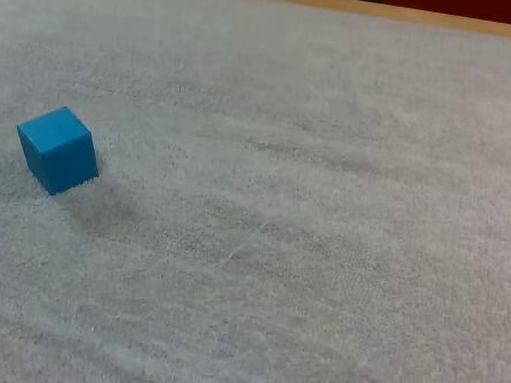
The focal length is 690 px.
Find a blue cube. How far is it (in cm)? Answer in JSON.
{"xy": [58, 149], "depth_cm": 47.5}
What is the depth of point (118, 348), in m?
0.397
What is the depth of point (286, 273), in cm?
43.1
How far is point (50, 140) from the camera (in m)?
0.478
